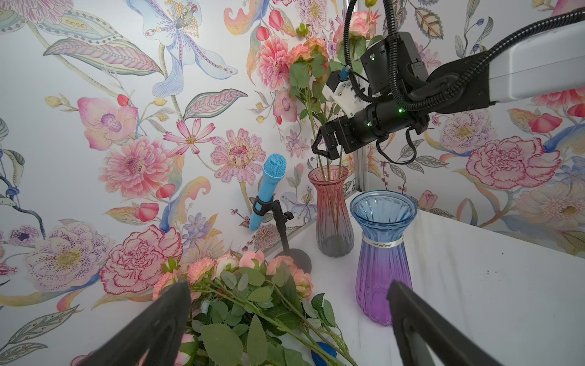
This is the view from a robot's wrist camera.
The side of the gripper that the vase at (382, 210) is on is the right.
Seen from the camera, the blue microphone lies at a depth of 41 centimeters.
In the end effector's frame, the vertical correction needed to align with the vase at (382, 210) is 12 centimeters down.
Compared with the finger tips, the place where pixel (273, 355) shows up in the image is lower.
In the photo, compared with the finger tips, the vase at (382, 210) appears higher.
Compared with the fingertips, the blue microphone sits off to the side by 3 centimeters left.
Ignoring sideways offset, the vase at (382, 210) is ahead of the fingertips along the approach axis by 24 centimeters.
